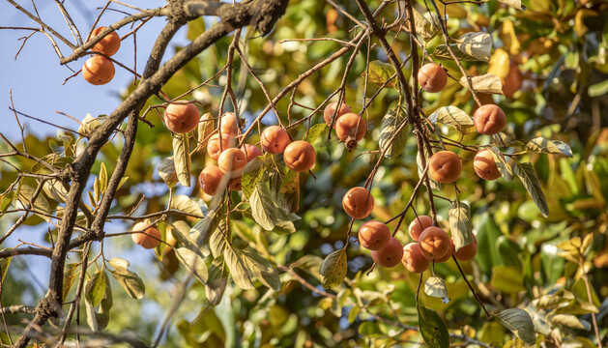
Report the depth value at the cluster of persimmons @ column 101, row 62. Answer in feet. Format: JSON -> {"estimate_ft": 5.0}
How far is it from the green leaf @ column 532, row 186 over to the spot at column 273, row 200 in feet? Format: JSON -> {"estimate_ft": 1.5}
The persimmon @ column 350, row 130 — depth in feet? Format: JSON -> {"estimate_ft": 4.8}
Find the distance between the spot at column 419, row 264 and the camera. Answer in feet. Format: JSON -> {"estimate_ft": 4.9}
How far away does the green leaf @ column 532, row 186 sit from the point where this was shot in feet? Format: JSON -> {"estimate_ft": 4.7}
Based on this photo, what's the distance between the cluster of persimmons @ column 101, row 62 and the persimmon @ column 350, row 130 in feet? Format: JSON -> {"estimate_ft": 1.6}
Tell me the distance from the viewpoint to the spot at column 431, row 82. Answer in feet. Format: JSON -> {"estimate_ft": 4.8}
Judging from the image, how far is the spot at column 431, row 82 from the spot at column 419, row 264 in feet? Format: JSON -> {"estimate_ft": 1.1}
